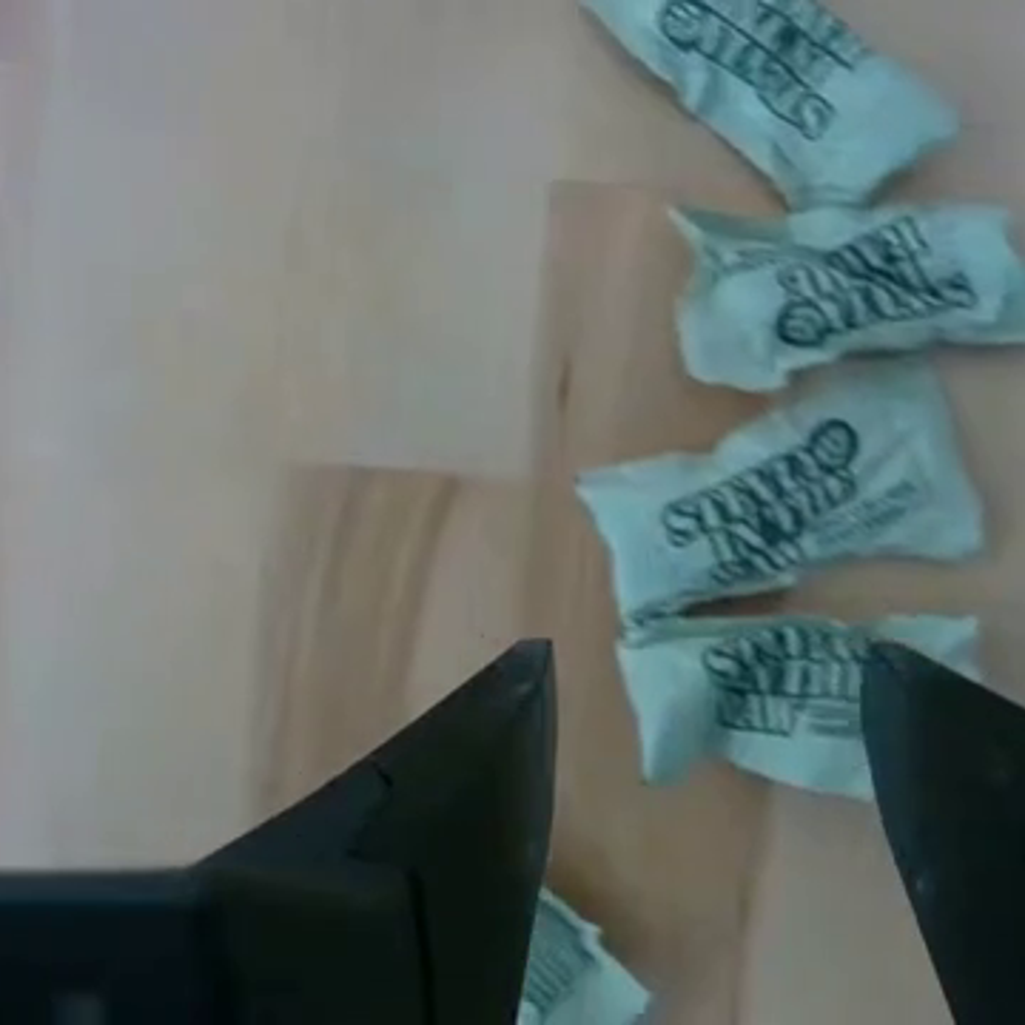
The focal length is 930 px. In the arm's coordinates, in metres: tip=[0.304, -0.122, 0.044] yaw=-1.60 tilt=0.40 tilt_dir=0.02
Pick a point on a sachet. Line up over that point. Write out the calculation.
Sachet: pixel (778, 693)
Where the gripper would land: (700, 662)
Error right in the picture ≈ 0.012 m
Error up in the picture ≈ -0.005 m
Picture right, in the arm's axes = (cos(yaw), sin(yaw)) = (cos(-1.60), sin(-1.60)) = (-0.029, -1.000)
Picture up, in the arm's axes = (-sin(yaw), cos(yaw)) = (1.000, -0.029)
Move = error right × picture right + error up × picture up = 0.012 × (-0.029, -1.000) + (-0.005) × (1.000, -0.029) = (-0.005, -0.012) m
Target = tip + move = (0.304, -0.122) + (-0.005, -0.012) = (0.299, -0.134) m
Distance to move = √((-0.005)² + (-0.012)²) = 0.013 m
Lined up before the move (within 0.02 m)? 0.013 < 0.02, so yes
